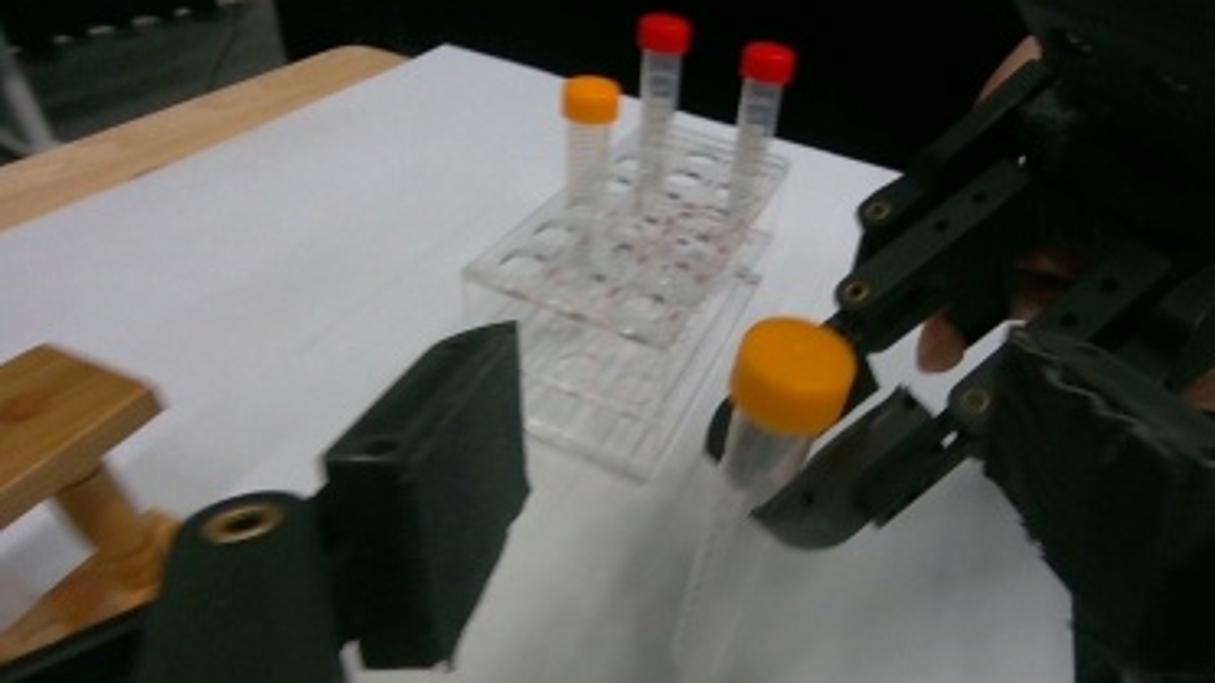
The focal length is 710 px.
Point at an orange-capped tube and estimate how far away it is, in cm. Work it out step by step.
Pixel: (795, 357)
Endpoints: (728, 395), (831, 426)
Size in pixels = √((831 - 728)² + (426 - 395)²) = 108 px
Real size ≈ 1.9 cm
Depth = focal length · real size / size in pixels = 710 · 1.9 / 108 = 12.5 cm
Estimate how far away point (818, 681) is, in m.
0.226
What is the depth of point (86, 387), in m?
0.170
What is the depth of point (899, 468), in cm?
13.8
